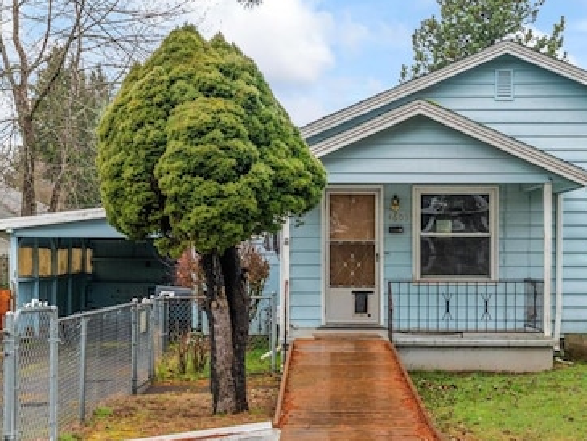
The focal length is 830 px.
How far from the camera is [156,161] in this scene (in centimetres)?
802

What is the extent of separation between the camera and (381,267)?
12.6 metres

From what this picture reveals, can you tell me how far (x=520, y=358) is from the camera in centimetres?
1151

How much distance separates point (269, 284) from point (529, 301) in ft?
19.3

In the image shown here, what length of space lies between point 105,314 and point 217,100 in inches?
112

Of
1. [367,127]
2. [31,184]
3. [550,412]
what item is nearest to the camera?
[550,412]

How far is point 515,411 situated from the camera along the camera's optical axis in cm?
878

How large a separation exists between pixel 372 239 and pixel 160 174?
5411mm

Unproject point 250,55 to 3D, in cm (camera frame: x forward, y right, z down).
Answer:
(895, -46, -177)

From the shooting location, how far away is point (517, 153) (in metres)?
11.1

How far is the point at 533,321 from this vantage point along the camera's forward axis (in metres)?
12.3

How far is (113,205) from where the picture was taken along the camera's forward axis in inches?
326

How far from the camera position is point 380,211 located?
12578 millimetres

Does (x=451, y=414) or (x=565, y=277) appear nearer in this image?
(x=451, y=414)

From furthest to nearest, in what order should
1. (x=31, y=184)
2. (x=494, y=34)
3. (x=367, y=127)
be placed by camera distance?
(x=494, y=34)
(x=31, y=184)
(x=367, y=127)

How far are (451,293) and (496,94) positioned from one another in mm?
3374

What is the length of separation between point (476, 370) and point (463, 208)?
2.53m

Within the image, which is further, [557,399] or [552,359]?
[552,359]

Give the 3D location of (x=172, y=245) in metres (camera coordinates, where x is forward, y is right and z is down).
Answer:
(8.30, -1.19, 0.25)

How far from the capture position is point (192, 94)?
8083 mm

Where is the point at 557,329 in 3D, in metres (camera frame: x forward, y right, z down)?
(12.07, 3.92, 1.62)

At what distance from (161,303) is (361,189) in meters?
3.42

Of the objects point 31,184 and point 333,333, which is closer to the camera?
point 333,333
